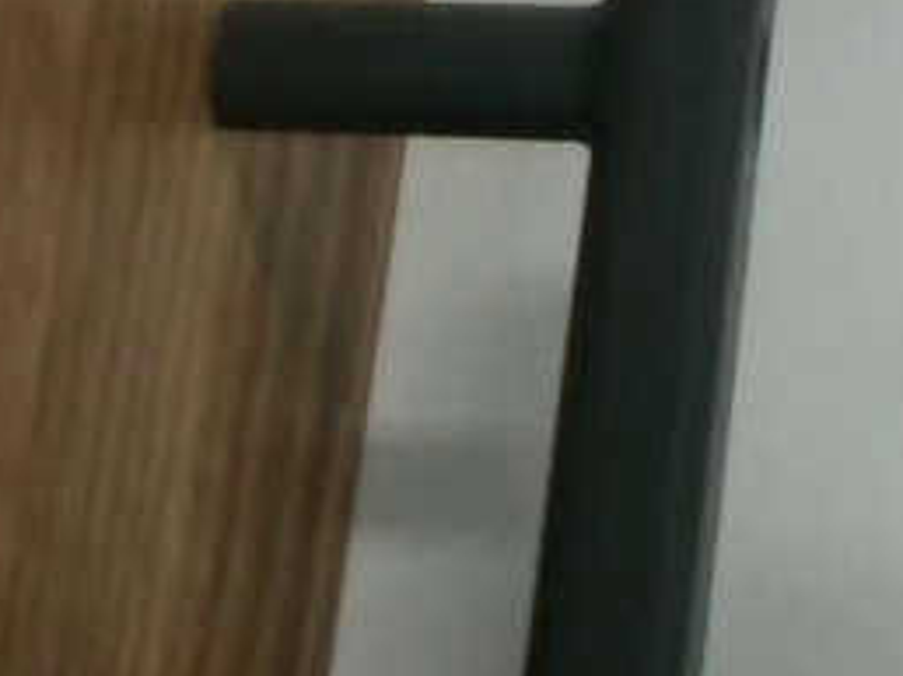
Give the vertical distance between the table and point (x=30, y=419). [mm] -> Its height is 91 mm.
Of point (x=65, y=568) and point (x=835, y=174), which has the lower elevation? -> It's point (x=835, y=174).
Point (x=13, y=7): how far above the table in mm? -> Its height is 106 mm.
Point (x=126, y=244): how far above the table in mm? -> Its height is 79 mm.
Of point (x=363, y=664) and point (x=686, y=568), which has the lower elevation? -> It's point (x=363, y=664).
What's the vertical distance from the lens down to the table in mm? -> It's 254 mm up.
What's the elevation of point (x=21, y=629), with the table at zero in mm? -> It's 86 mm up.
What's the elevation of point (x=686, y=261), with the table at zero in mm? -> Its height is 70 mm.
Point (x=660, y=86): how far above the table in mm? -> Its height is 70 mm.
